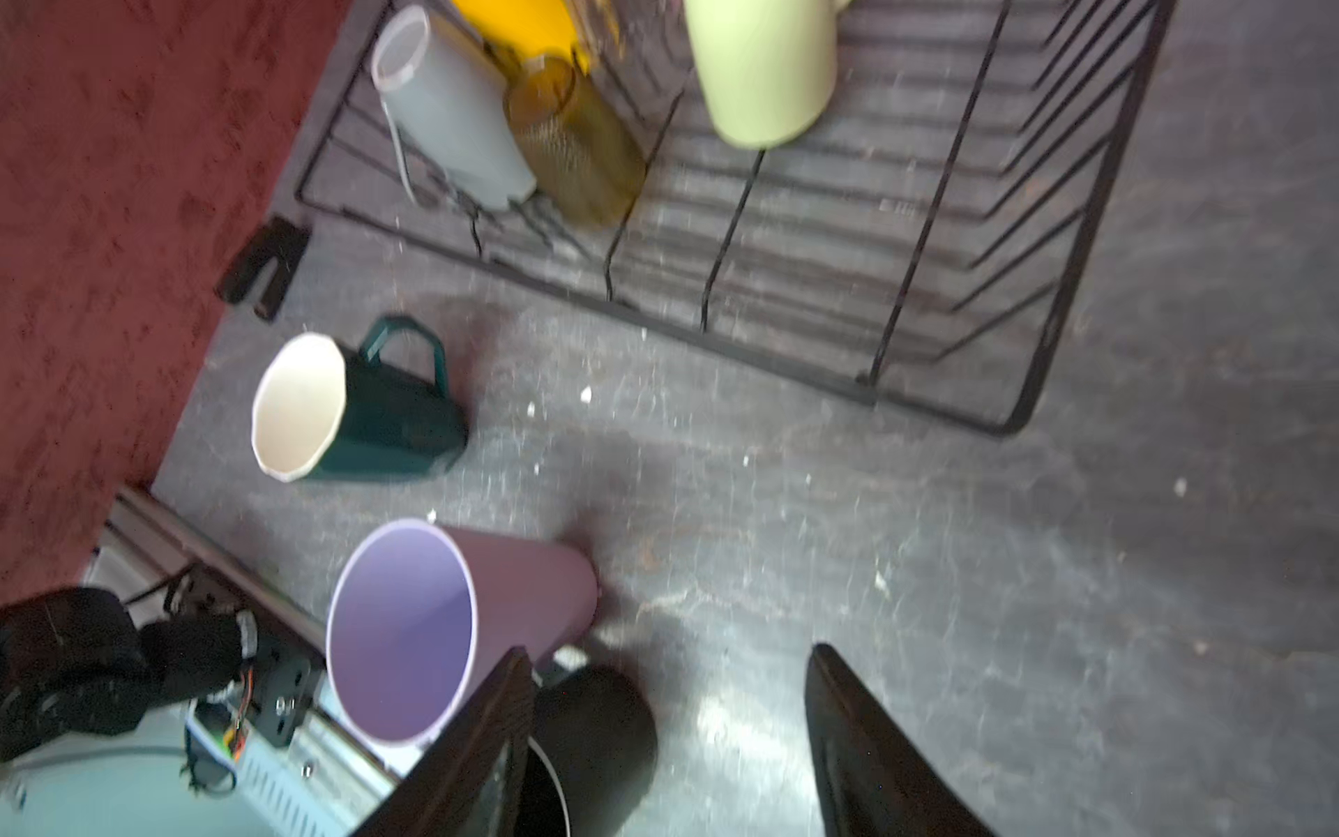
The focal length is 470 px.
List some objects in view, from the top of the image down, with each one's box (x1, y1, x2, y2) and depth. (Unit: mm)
1. black wire dish rack: [296, 0, 1176, 436], 281 mm
2. white mug: [686, 0, 849, 149], 254 mm
3. white mug: [371, 5, 536, 210], 291 mm
4. brown glass cup: [504, 56, 646, 228], 285 mm
5. black plastic clip: [215, 216, 311, 322], 498 mm
6. dark green mug: [252, 315, 468, 482], 321 mm
7. purple cup: [326, 519, 598, 744], 257 mm
8. black mug: [513, 665, 658, 837], 220 mm

